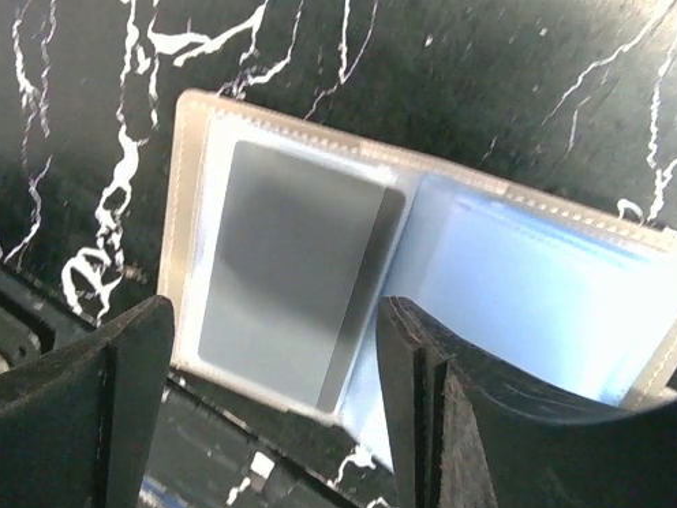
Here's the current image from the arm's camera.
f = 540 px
Could you tell me how far apart the grey credit card seen at (290, 275) and the point at (317, 484) really are (cm)? Answer in JSON. -> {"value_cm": 10.2}
closer to camera: the point at (550, 380) or the point at (553, 503)? Answer in JSON. -> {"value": "point at (553, 503)"}
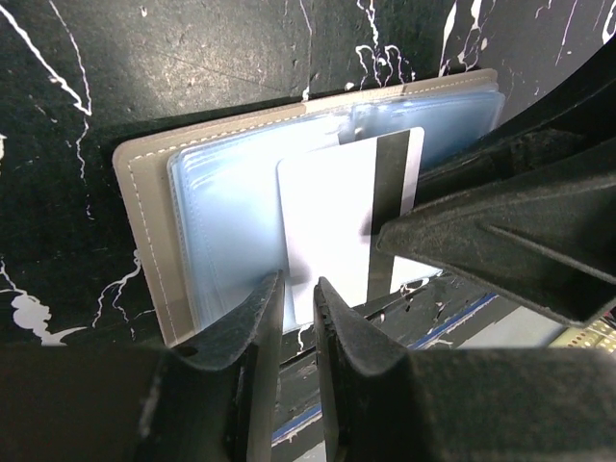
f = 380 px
Could you tell me how far apart the point at (417, 223) and the white striped credit card seen at (327, 231) really are (cm)? Answer in JSON. -> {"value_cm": 3.2}
closer to camera: the point at (218, 129) or the white striped credit card seen at (327, 231)? Answer in JSON. -> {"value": "point at (218, 129)"}
